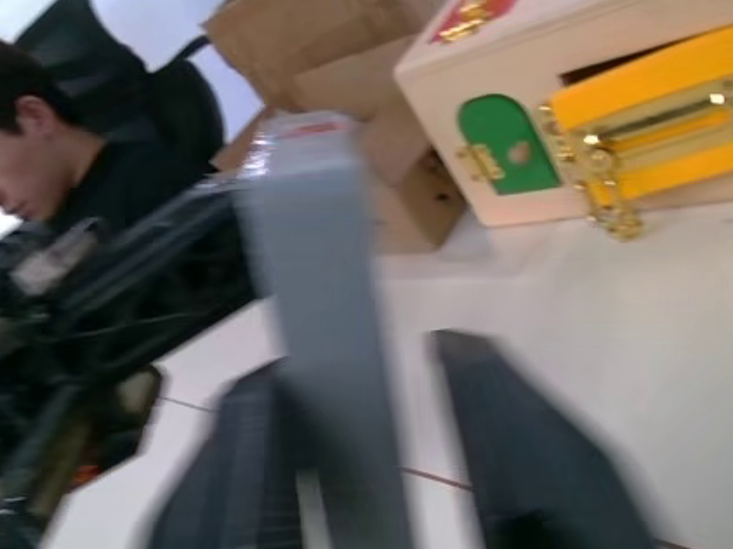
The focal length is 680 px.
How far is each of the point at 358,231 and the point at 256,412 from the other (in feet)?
0.09

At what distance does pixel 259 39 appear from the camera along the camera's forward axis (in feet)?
1.90

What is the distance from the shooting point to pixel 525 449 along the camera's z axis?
0.242ft

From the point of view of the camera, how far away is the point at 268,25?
564 mm

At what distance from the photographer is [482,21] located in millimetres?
387

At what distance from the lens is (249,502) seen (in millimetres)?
69

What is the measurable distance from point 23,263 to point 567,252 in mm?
317

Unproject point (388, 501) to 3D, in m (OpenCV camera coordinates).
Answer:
(0.003, 0.033, 0.099)

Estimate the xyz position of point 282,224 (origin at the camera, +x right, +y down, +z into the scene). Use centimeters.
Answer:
(-1.0, -0.6, 8.5)

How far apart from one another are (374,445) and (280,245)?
0.03m

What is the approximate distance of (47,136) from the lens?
854mm

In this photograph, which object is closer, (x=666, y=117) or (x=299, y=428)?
(x=299, y=428)

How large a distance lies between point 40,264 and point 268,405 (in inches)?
3.33

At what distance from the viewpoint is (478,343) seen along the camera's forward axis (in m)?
0.10

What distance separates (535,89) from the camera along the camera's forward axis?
0.36m

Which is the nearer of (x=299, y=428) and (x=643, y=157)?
(x=299, y=428)

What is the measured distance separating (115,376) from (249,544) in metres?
0.09

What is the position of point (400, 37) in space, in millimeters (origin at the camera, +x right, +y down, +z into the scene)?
(25, -180, 534)

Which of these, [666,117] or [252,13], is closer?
[666,117]

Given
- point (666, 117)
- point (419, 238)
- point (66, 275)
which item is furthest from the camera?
point (419, 238)

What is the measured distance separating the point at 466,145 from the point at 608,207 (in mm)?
90

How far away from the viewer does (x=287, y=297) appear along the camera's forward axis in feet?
0.29

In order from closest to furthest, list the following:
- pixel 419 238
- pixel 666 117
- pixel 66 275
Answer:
pixel 66 275
pixel 666 117
pixel 419 238
